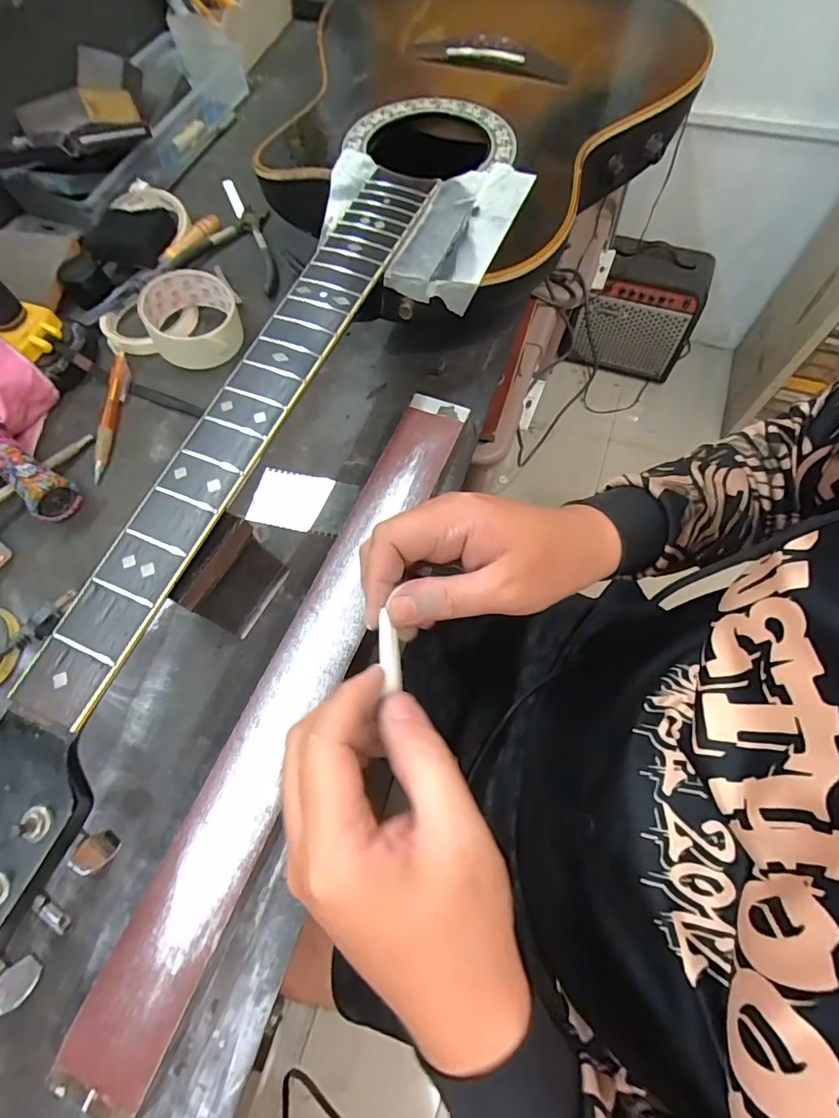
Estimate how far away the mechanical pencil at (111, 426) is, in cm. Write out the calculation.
Edge pixels: (124, 354), (96, 484)
Actual size across the line of sight ≈ 12.2 cm
Apparent size = √((124 - 96)² + (484 - 354)²) = 133 px
Focal length ≈ 480 px
Distance from the camera = focal length · actual size / apparent size = 480 · 12.2 / 133 = 44.0 cm
